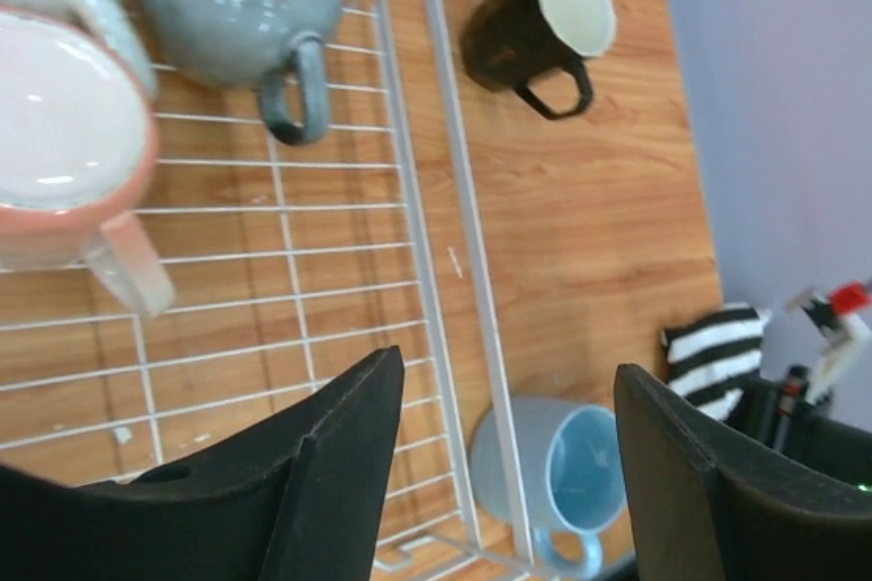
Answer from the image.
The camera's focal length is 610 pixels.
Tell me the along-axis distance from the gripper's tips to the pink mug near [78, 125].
roughly 104 mm
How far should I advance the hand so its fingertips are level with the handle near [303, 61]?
roughly 197 mm
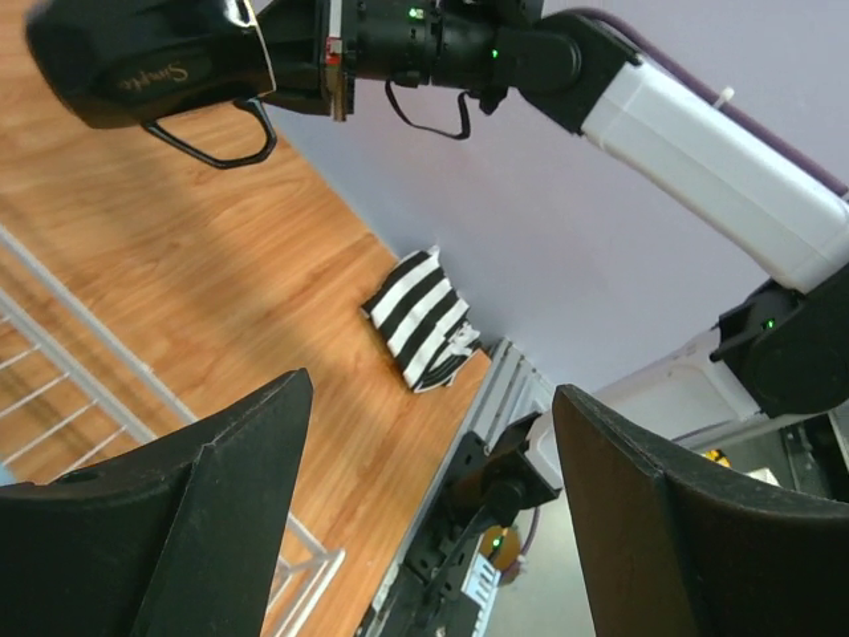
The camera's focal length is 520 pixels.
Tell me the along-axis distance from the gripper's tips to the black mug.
roughly 188 mm
